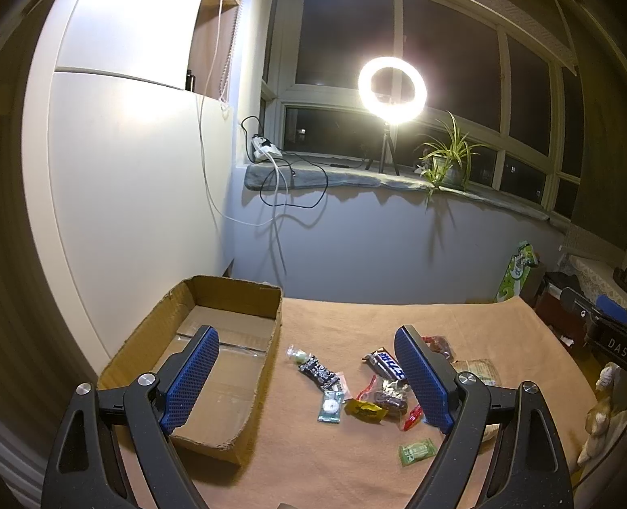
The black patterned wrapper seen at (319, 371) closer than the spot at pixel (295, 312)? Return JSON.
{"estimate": true}
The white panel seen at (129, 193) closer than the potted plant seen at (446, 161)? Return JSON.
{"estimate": true}
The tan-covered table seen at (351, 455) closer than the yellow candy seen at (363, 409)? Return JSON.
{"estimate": true}
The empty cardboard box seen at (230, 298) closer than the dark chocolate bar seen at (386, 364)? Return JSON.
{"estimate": false}
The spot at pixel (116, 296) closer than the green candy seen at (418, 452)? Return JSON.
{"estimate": false}
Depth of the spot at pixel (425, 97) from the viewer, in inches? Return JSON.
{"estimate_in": 29.3}
